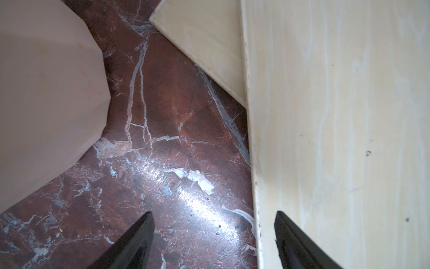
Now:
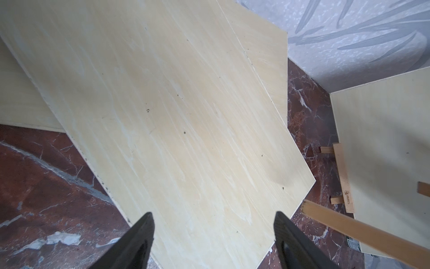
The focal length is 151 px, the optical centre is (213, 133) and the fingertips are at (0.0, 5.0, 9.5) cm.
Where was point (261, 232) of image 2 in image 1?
out of view
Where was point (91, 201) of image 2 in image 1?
[236, 156]
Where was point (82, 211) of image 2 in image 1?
[223, 163]
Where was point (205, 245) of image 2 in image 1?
out of view
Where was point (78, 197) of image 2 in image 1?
[226, 145]
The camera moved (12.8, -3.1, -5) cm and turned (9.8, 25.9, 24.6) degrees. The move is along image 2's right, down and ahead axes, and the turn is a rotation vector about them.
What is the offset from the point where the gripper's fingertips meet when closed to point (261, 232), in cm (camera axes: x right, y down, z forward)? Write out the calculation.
In image 1: out of view, so can't triangulate
Estimated depth ≈ 24.3 cm
Right of the camera ≈ 7.7 cm
Down from the camera ≈ 14.8 cm
From the fingertips = (right, down, depth) - fingertips = (7.7, 14.8, 24.3) - (0.0, 5.0, 9.5) = (7.7, 9.8, 14.8) cm
Would the fingertips close on that exact spot? no
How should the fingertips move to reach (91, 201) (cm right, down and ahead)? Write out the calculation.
In image 1: (236, 156)
Lens distortion: small
With the camera's turn undone = (236, 156) rotated by (-9.8, -25.9, -24.6) degrees = (182, 186)
Disparity in x = 182 - 91 = 91 px
Pixels from centre = 182 - 213 = -31 px
Depth = (focal length × move right - pixels from centre × move ahead) / disparity = (151 × 12.8 - (-31) × (-5)) / 91 = (1932.8 - 155) / 91 = 1777.8 / 91 = 19.5 cm
Right of the camera ≈ -15.8 cm
Down from the camera ≈ 8.2 cm
From the fingertips = (right, down, depth) - fingertips = (-15.8, 8.2, 19.5) - (0.0, 5.0, 9.5) = (-15.8, 3.2, 10.0) cm
Would the fingertips close on that exact spot? no
